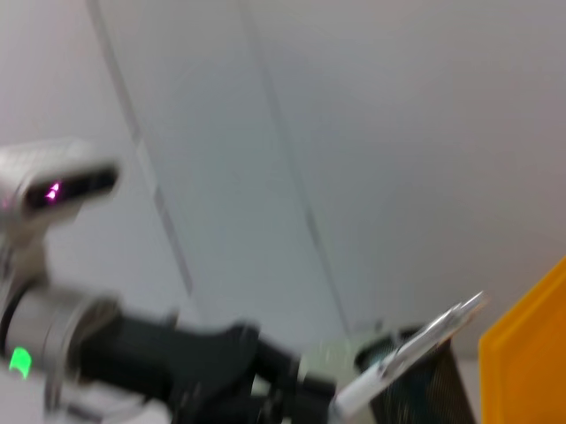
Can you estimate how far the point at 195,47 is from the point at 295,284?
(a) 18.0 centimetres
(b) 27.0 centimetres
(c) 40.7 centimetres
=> c
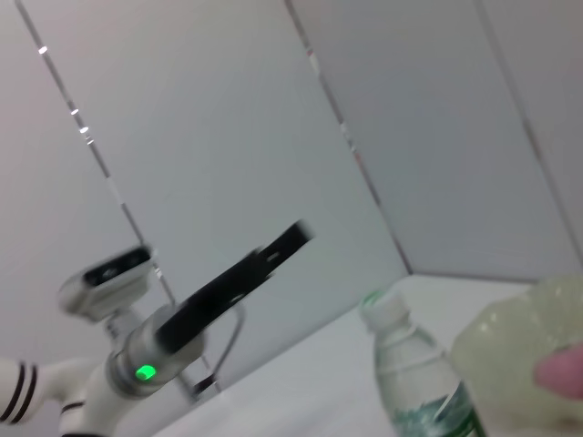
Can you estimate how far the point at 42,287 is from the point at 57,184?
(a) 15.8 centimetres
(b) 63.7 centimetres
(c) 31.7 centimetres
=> a
